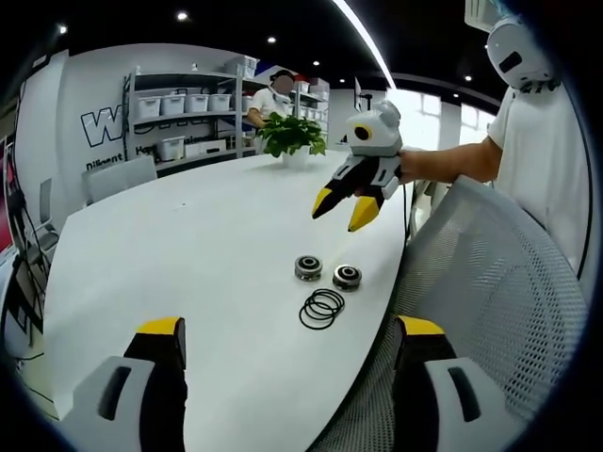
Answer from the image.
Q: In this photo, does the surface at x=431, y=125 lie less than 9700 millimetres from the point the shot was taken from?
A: Yes
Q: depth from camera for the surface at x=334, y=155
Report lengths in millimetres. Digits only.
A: 1616
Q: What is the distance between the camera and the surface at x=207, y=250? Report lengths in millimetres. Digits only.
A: 351
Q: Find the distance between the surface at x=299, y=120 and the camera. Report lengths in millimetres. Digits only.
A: 917
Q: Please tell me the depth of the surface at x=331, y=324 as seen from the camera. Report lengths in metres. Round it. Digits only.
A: 0.22
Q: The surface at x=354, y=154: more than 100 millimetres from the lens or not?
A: Yes
